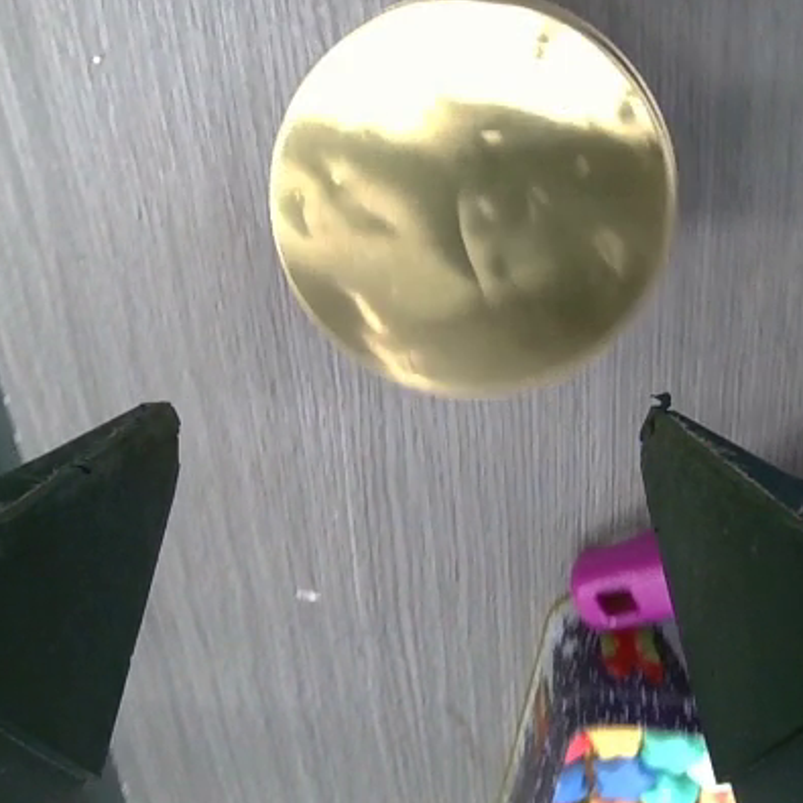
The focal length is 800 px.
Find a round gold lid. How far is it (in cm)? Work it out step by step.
Location: (474, 171)
Edges: (271, 195), (673, 195)
Apparent size = 673 - 271 = 402 px
Actual size ≈ 8.0 cm
Distance = focal length · actual size / apparent size = 800 · 8.0 / 402 = 15.9 cm
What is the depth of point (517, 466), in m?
0.264
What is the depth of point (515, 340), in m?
0.166
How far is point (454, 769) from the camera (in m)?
0.323
